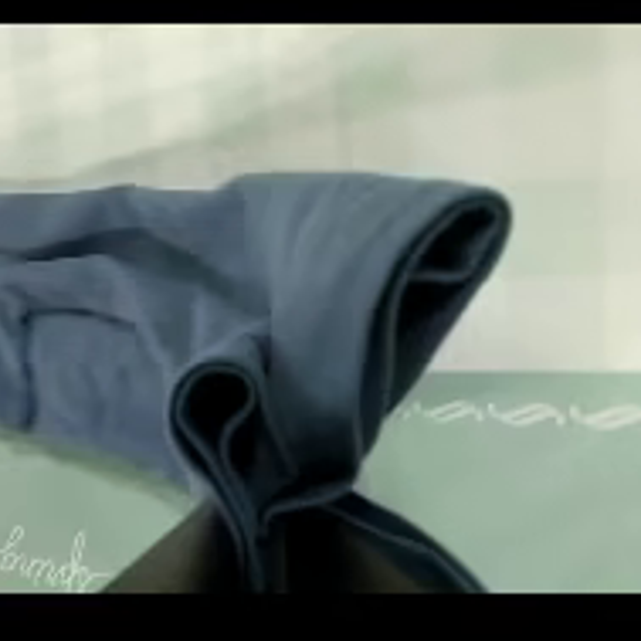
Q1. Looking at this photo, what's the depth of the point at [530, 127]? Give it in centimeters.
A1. That's 33.2 cm.

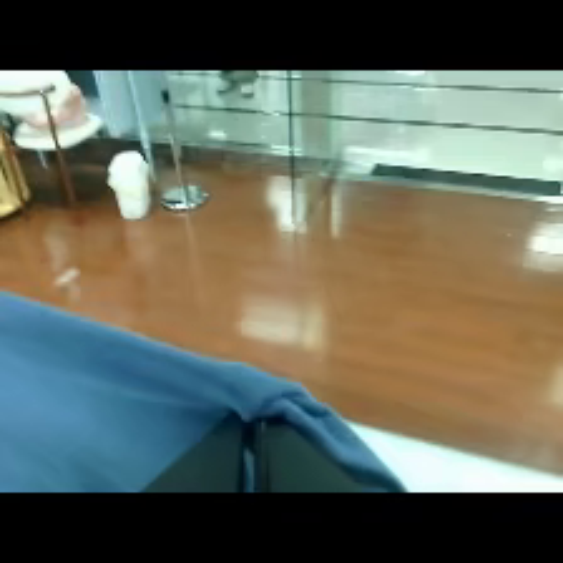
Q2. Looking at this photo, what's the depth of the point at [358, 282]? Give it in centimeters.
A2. That's 103.3 cm.

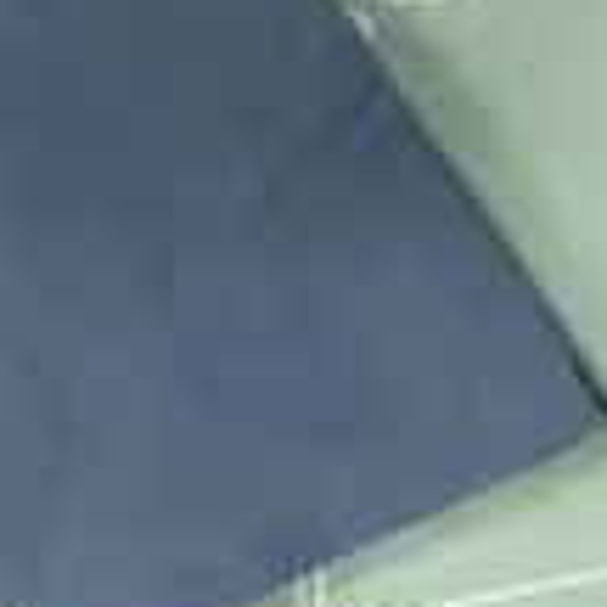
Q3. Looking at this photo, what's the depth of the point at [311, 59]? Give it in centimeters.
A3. That's 26.5 cm.

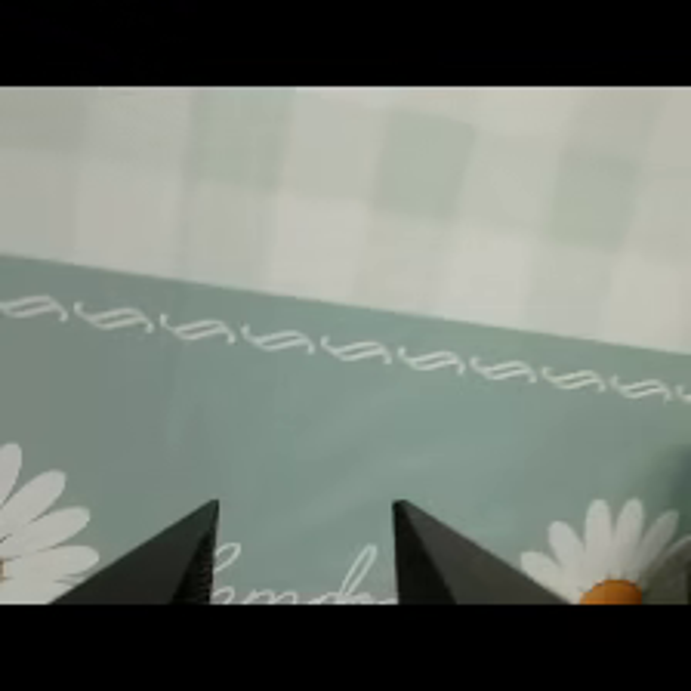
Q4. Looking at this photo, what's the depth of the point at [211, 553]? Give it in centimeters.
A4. That's 18.2 cm.

